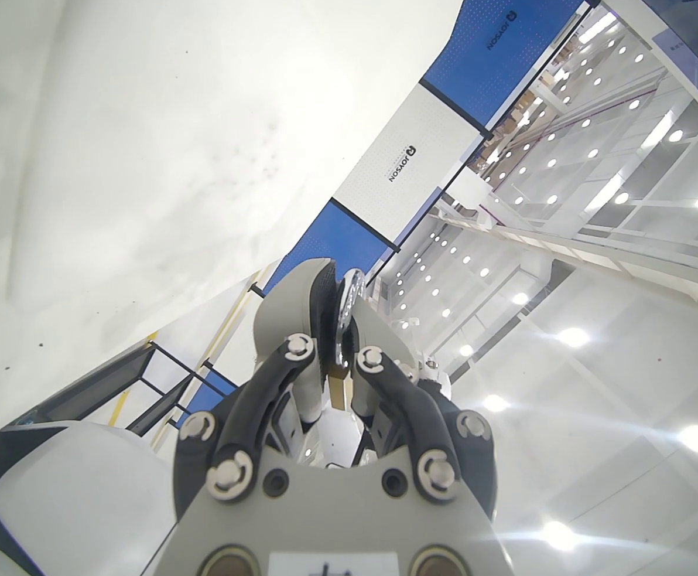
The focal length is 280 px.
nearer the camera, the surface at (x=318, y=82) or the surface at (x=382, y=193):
The surface at (x=318, y=82).
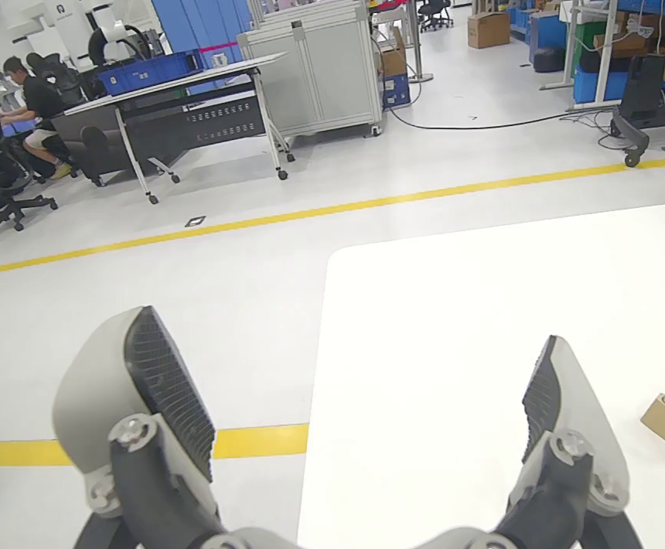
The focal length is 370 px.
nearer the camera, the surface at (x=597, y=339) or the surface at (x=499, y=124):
The surface at (x=597, y=339).
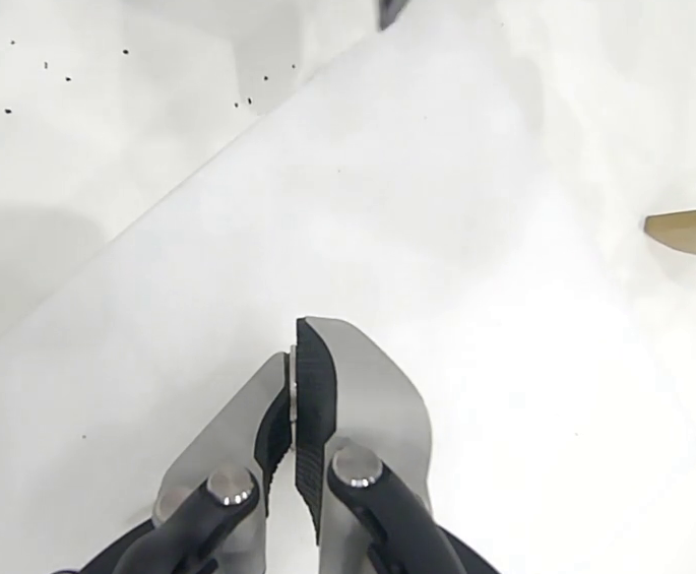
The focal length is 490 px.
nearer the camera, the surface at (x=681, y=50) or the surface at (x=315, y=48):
The surface at (x=315, y=48).
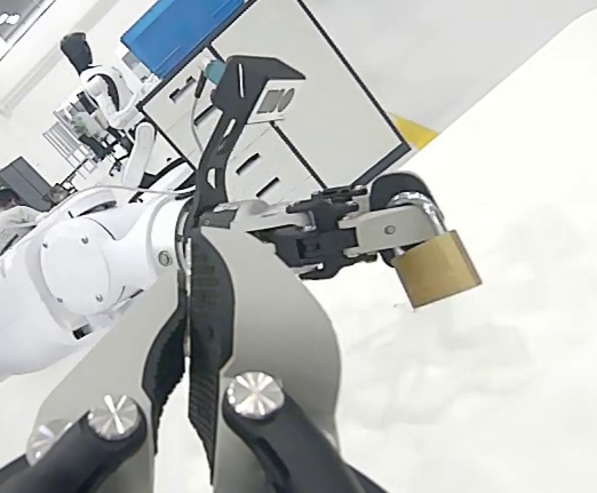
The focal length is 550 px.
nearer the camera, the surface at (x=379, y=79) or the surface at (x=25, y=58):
The surface at (x=379, y=79).
